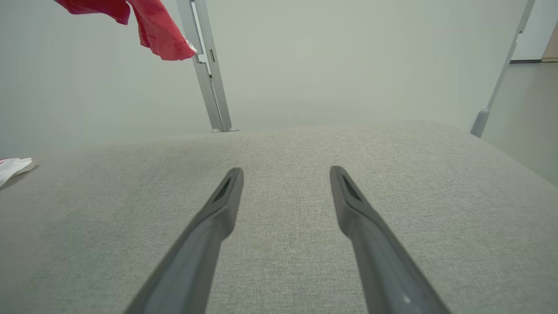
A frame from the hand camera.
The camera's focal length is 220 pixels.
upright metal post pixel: x=209, y=65
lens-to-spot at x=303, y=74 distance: 27.5 inches
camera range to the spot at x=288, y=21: 24.4 inches
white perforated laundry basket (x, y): white perforated laundry basket not visible
